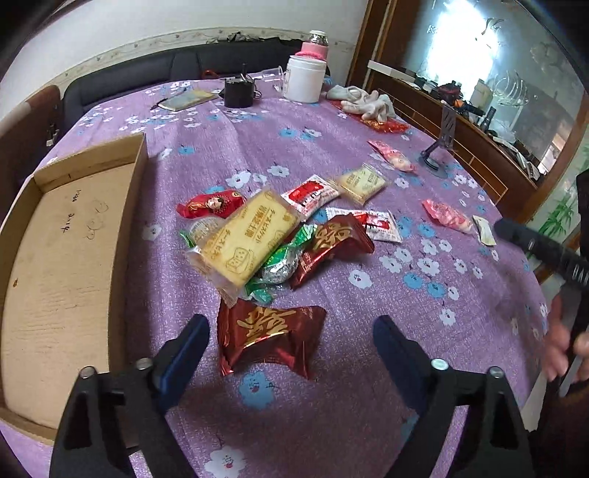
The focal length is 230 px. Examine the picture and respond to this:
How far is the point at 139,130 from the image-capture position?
0.906ft

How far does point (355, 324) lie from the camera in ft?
0.50

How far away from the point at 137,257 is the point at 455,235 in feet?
1.16

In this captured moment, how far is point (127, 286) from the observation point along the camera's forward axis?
0.446 feet

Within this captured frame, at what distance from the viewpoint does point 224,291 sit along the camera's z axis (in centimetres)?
13.0

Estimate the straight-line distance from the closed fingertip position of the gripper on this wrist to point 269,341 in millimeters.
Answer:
24

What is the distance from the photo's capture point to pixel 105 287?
129mm

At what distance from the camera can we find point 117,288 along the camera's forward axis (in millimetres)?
114

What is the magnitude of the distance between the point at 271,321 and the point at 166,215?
13.7 cm

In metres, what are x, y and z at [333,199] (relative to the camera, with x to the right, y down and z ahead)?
(0.045, -0.056, 0.228)

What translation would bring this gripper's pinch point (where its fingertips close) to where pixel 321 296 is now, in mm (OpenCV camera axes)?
(22, -4, 30)

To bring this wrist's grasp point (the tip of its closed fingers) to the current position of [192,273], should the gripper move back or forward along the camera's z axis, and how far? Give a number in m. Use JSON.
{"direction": "forward", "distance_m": 0.023}

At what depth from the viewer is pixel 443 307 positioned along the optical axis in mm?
172

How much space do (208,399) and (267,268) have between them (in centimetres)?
9.3

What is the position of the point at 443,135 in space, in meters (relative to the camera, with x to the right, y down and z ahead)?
(0.274, -0.212, 0.297)

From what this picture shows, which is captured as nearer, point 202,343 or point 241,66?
point 202,343

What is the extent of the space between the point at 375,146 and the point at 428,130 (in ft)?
2.83

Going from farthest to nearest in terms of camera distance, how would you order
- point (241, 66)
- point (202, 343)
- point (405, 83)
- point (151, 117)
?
point (241, 66) > point (405, 83) > point (151, 117) > point (202, 343)

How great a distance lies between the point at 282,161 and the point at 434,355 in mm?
259

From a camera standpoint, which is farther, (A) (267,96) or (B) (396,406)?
(A) (267,96)

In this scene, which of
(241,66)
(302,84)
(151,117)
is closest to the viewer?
(151,117)

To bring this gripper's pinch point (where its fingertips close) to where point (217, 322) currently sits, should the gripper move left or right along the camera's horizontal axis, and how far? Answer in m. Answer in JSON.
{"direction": "left", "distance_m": 0.045}

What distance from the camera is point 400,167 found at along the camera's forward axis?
0.29 m

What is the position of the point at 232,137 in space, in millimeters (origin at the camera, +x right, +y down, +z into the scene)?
(-79, -155, 267)

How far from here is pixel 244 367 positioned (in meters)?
0.12

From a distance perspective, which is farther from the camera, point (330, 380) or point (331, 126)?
point (331, 126)

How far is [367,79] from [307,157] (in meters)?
1.45
